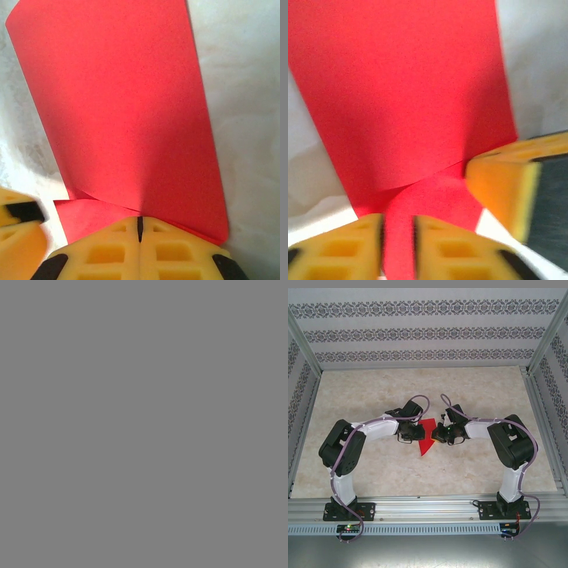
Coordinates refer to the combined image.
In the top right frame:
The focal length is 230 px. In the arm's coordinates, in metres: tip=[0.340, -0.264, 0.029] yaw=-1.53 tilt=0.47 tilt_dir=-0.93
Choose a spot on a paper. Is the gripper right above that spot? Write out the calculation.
Paper: at (389, 87)
Where the gripper would land: (384, 205)
Gap right in the image ~ 0.003 m
Gap up in the image ~ 0.056 m
Image right, in the arm's axes = (cos(yaw), sin(yaw)) = (cos(-1.53), sin(-1.53)) = (0.041, -0.999)
Image up, in the arm's axes = (-sin(yaw), cos(yaw)) = (0.999, 0.041)
Move = gap right * image right + gap up * image up = 0.003 * (0.041, -0.999) + 0.056 * (0.999, 0.041) = (0.056, -0.001) m
Goal = tip + move = (0.340, -0.264) + (0.056, -0.001) = (0.396, -0.265) m
Distance to move = sqrt(0.056**2 + (-0.001)**2) = 0.056 m
Lined up (within 0.02 m)? 0.056 >= 0.02, so no
